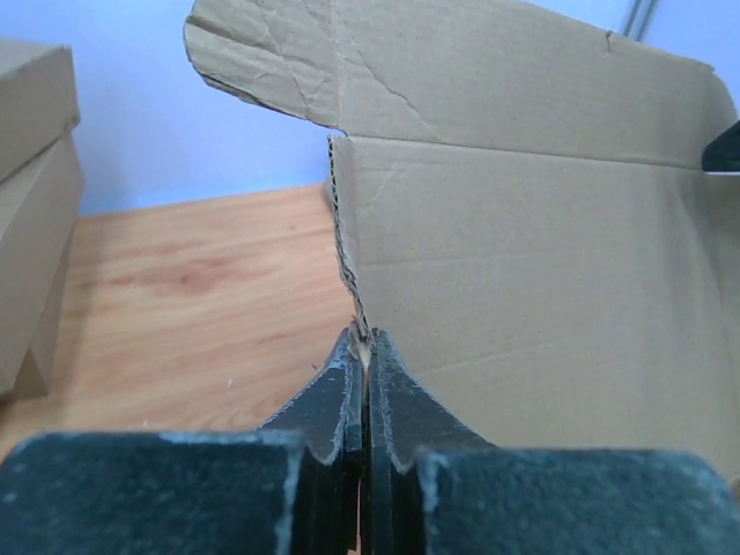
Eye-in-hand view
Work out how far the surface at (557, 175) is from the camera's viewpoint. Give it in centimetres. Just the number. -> 21.1
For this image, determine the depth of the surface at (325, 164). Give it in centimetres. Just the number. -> 67.6
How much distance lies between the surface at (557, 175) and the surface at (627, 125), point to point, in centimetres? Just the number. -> 5.4
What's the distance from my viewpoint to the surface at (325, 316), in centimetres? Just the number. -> 45.3
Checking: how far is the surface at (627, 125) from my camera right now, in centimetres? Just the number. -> 23.3
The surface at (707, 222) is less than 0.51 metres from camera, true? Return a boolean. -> true
